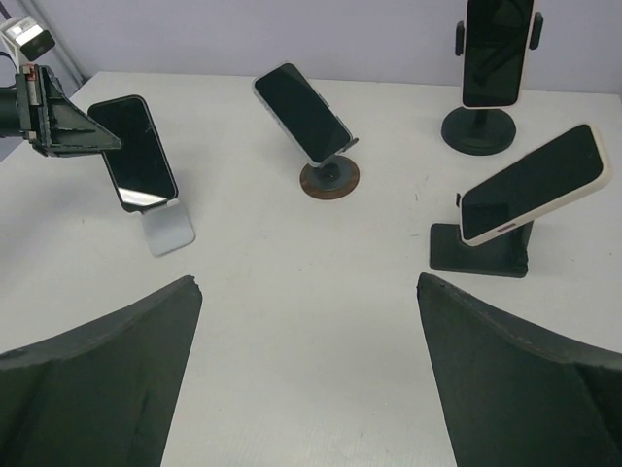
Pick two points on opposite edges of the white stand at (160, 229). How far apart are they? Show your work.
Real span ≈ 7.0 cm
Opposite edges: (145, 236), (188, 218)
Span in the image = sqrt((188 - 145)^2 + (236 - 218)^2) = 47 px
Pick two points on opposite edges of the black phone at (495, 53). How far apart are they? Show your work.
Real span ≈ 7.0 cm
Opposite edges: (465, 52), (525, 55)
Span in the image = sqrt((525 - 465)^2 + (55 - 52)^2) = 60 px
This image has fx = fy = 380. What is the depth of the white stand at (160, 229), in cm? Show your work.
Depth = focal length * real span / span in the image = 380 * 7.0 / 47 = 56.6 cm
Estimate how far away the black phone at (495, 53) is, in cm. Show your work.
Depth = focal length * real span / span in the image = 380 * 7.0 / 60 = 44.3 cm
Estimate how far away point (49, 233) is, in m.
0.61
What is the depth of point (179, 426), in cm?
40.7
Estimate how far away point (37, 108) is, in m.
0.45
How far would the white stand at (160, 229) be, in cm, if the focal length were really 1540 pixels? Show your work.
Depth = focal length * real span / span in the image = 1540 * 7.0 / 47 = 229.4 cm
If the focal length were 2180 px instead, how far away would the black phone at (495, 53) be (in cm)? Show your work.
Depth = focal length * real span / span in the image = 2180 * 7.0 / 60 = 254.3 cm
